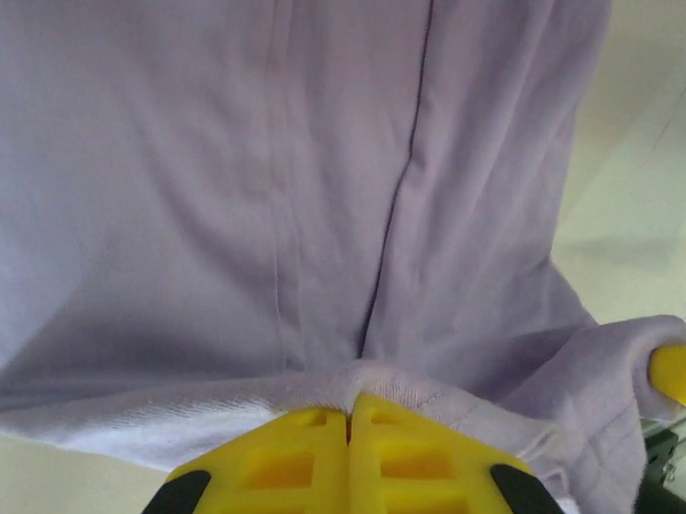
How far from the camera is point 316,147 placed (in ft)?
0.510

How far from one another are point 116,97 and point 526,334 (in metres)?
0.208

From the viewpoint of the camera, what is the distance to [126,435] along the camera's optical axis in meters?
0.123

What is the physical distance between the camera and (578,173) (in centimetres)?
23.9

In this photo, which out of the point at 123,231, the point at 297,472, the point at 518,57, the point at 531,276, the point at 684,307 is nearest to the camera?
the point at 297,472

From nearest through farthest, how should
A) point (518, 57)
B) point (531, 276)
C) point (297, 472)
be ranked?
point (297, 472) < point (518, 57) < point (531, 276)

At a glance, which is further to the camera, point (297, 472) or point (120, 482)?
point (120, 482)

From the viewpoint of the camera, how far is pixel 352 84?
15.5 cm

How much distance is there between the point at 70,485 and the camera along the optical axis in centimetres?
14.5

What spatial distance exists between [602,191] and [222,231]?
219 millimetres

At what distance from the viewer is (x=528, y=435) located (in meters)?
0.133

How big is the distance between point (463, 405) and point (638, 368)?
9.8 centimetres

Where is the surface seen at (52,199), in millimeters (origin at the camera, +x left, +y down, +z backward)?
(78, -15, -120)

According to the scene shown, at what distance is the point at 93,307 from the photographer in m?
0.133

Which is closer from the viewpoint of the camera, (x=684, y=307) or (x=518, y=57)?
(x=518, y=57)

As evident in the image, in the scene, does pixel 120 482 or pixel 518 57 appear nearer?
pixel 120 482

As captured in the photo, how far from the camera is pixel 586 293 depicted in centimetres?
27.8

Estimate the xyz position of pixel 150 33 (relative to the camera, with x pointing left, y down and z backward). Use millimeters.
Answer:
(52, -61, -120)

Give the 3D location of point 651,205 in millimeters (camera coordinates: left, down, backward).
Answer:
(-200, -34, -290)

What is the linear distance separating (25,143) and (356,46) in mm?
104

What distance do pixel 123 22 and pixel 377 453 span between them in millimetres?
121

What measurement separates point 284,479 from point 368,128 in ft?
0.407

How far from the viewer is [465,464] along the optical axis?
0.065m
